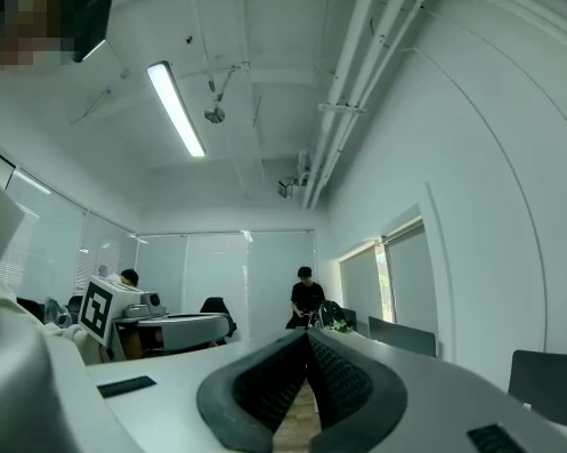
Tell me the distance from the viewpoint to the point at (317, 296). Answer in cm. About 236.7 cm.
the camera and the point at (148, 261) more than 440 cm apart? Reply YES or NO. NO.
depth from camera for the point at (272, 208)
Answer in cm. About 312.9 cm.
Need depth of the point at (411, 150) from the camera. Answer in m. About 0.945 m.
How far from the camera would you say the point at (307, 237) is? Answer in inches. About 116.3 in.
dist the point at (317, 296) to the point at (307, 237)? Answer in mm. About 1023 mm.
